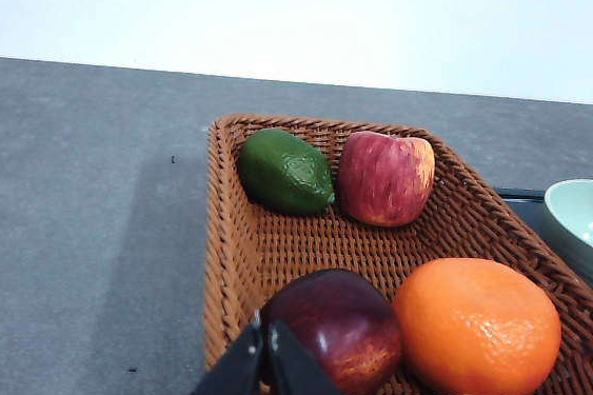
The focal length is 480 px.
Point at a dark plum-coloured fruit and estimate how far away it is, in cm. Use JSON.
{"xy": [332, 329], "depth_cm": 20.0}
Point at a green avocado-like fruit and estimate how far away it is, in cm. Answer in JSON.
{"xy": [287, 171], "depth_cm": 34.7}
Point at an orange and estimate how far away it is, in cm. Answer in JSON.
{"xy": [477, 327], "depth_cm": 21.2}
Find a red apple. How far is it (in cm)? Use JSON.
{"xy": [384, 178], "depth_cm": 33.6}
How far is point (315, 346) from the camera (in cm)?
19.7
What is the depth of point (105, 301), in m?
0.291
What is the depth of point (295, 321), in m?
0.204
